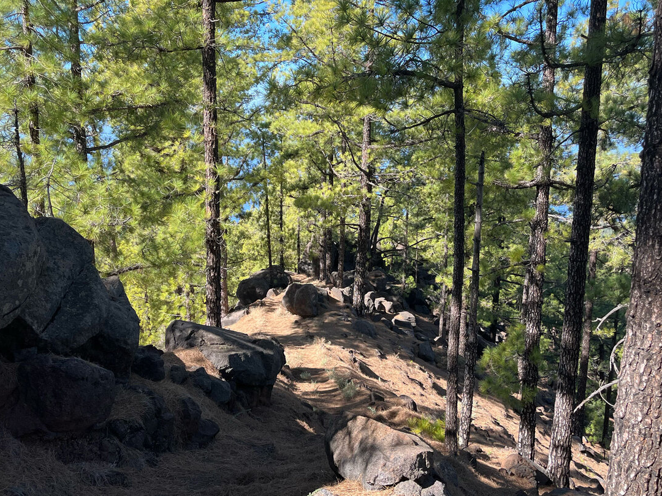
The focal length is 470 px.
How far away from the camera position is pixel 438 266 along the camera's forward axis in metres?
29.5

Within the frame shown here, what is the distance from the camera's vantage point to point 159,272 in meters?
11.1

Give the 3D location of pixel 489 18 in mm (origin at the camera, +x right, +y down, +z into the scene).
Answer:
(2993, -4341, 8989)

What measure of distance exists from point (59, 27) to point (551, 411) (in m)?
26.5

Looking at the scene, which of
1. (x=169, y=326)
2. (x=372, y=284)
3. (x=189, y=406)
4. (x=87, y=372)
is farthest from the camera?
(x=372, y=284)

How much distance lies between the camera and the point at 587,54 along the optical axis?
21.7 ft

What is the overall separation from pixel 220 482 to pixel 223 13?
9865 millimetres

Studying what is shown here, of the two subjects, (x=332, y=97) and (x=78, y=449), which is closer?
(x=78, y=449)

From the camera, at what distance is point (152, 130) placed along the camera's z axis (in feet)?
32.6

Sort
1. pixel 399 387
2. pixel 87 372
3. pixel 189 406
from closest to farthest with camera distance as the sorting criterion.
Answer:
pixel 87 372
pixel 189 406
pixel 399 387

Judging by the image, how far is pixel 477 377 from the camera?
21880mm

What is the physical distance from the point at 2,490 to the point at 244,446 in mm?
3686

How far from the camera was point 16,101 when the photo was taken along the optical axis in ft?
24.2

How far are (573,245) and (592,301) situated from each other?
27.7 ft

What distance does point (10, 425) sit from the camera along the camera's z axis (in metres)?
5.35

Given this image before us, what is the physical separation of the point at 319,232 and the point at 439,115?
2089 centimetres

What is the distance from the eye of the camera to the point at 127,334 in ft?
23.2

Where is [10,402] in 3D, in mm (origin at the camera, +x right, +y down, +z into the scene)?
(-3697, 1775, 5409)

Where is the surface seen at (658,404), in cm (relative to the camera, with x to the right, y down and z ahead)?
(298, 143, 435)

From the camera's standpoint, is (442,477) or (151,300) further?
(151,300)

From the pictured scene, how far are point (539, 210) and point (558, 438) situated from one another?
15.4 feet

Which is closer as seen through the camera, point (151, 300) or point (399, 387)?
point (399, 387)

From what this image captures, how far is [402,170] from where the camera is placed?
1830cm
